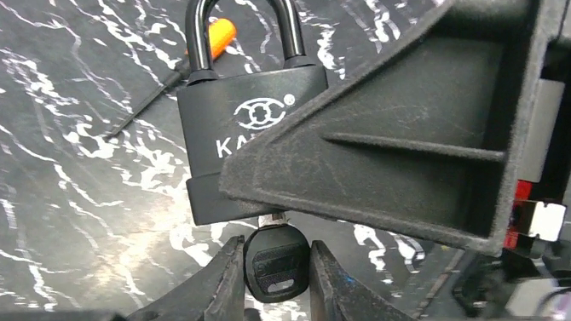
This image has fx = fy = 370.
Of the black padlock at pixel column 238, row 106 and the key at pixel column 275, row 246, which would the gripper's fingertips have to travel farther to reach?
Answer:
The black padlock
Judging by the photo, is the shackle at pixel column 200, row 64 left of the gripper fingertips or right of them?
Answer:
Left
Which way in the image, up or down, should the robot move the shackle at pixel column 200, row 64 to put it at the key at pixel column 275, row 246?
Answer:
Down
